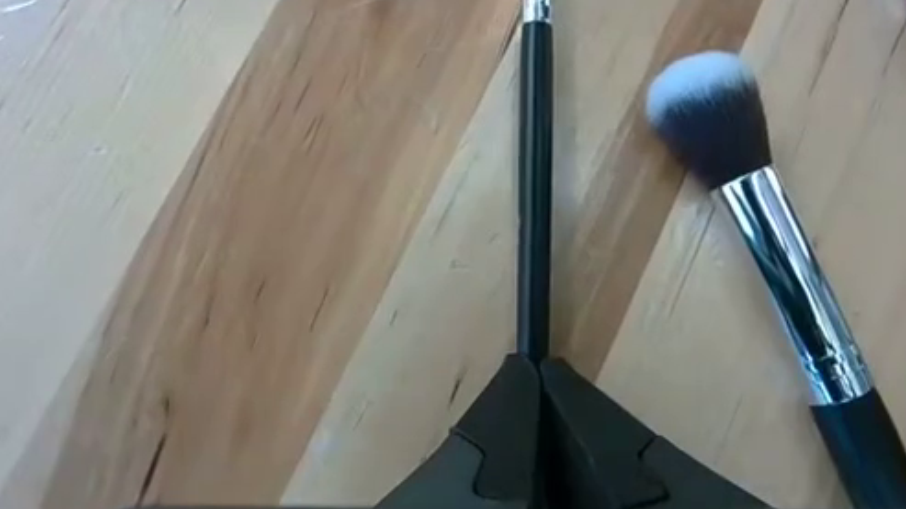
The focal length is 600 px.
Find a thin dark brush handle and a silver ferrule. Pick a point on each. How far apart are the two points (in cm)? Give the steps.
Thin dark brush handle: pixel (859, 430), depth ≈ 9.5 cm
Silver ferrule: pixel (752, 195), depth ≈ 9.6 cm
Offset across the image ≈ 4.1 cm
Depth offset = 9.6 − 9.5 = 0.1 cm
Total distance = √(offset across the image² + depth offset²) = √(4.1² + 0.1²) = 4.1 cm
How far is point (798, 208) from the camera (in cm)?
9.9
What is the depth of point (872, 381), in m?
0.096
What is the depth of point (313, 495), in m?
0.092
